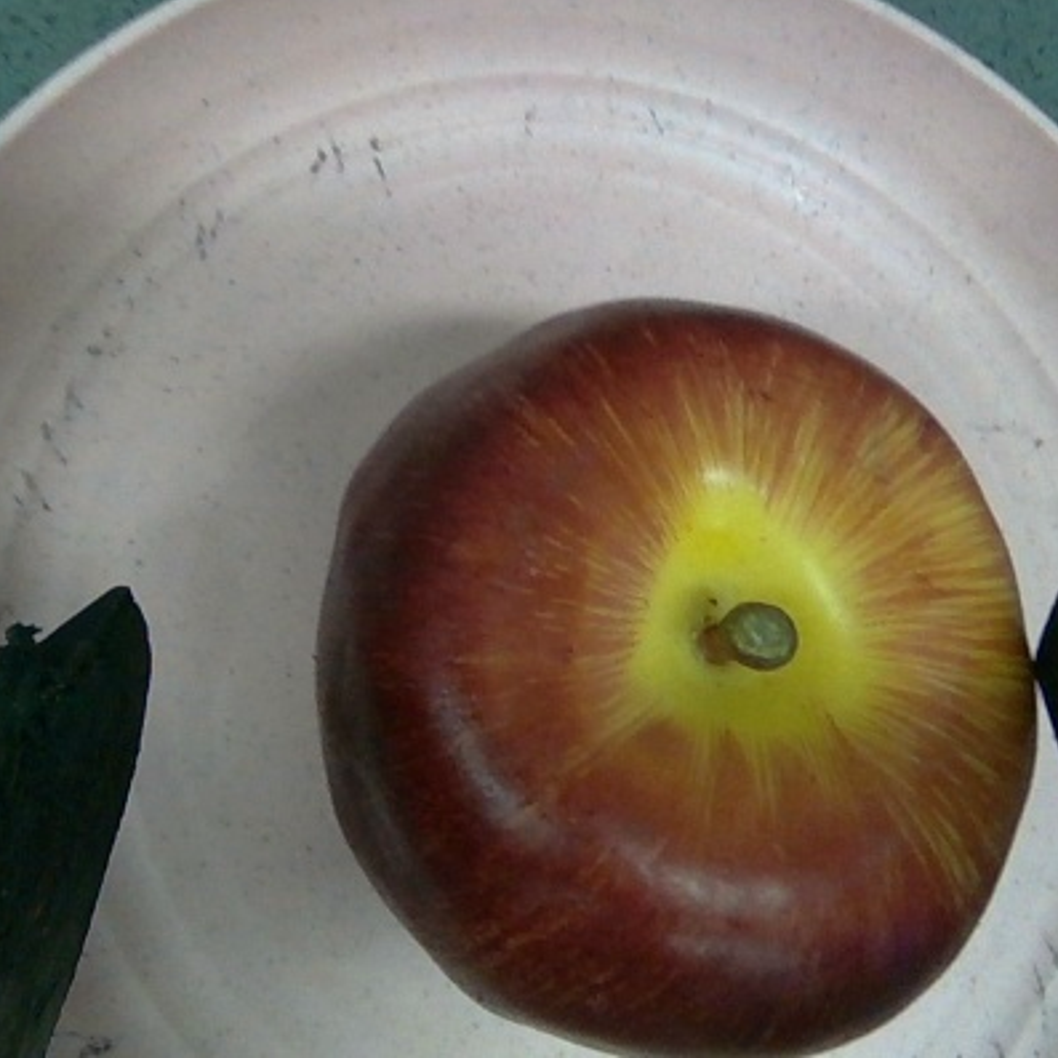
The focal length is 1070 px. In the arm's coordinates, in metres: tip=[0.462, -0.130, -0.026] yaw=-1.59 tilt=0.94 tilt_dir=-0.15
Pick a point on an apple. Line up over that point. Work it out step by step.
Apple: pixel (675, 672)
Where the gripper would land: (587, 627)
Offset right in the picture ≈ 0.006 m
Offset up in the picture ≈ -0.005 m
Picture right, in the arm's axes = (cos(yaw), sin(yaw)) = (cos(-1.59), sin(-1.59)) = (-0.019, -1.000)
Picture up, in the arm's axes = (-sin(yaw), cos(yaw)) = (1.000, -0.019)
Move = offset right × picture right + offset up × picture up = 0.006 × (-0.019, -1.000) + (-0.005) × (1.000, -0.019) = (-0.005, -0.006) m
Goal = tip + move = (0.462, -0.130) + (-0.005, -0.006) = (0.457, -0.136) m
Distance to move = √((-0.005)² + (-0.006)²) = 0.008 m
Already lined up (within 0.02 m)? 0.008 < 0.02, so yes
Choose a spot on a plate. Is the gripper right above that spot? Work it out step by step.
Plate: pixel (299, 289)
Where the gripper would land: (587, 627)
Offset right in the picture ≈ -0.030 m
Offset up in the picture ≈ 0.062 m
Picture right, in the arm's axes = (cos(yaw), sin(yaw)) = (cos(-1.59), sin(-1.59)) = (-0.019, -1.000)
Picture up, in the arm's axes = (-sin(yaw), cos(yaw)) = (1.000, -0.019)
Move = offset right × picture right + offset up × picture up = -0.030 × (-0.019, -1.000) + 0.062 × (1.000, -0.019) = (0.063, 0.029) m
Goal = tip + move = (0.462, -0.130) + (0.063, 0.029) = (0.525, -0.101) m
Distance to move = √(0.063² + 0.029²) = 0.069 m
Lined up (within 0.02 m)? 0.069 ≥ 0.02, so no
